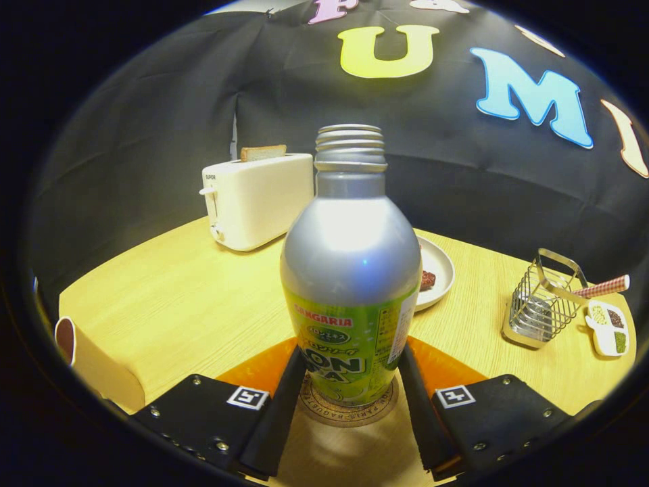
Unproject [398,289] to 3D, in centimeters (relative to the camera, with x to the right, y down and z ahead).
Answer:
(2.7, 1.9, 7.6)

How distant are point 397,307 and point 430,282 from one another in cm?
18.5

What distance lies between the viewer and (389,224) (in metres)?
0.079

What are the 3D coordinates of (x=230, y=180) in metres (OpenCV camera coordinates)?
(-0.152, -0.113, 0.317)

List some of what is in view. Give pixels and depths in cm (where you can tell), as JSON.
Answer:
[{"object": "white toaster", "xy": [255, 199], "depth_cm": 36.1}, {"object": "orange mat", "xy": [253, 372], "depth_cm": 9.2}, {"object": "small divided dish", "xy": [608, 327]}, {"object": "white plate", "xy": [437, 271], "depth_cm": 26.5}, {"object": "wire basket", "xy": [540, 305]}, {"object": "round cork coaster", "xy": [351, 411], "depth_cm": 12.0}]

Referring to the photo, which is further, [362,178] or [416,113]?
[416,113]

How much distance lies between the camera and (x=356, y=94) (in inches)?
19.25

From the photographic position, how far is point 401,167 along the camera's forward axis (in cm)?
50.6

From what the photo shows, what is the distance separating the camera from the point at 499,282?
0.251 meters

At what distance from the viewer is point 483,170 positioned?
0.375m

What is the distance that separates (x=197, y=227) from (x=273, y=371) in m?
0.571

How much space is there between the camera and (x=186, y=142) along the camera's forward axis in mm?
714

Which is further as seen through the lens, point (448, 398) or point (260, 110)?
point (260, 110)

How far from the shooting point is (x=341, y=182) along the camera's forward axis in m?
0.078

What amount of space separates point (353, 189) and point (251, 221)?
0.320m

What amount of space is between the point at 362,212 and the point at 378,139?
3.5 cm

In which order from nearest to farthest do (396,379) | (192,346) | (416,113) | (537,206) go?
(396,379)
(192,346)
(537,206)
(416,113)

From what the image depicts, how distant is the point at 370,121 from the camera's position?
50.6 centimetres
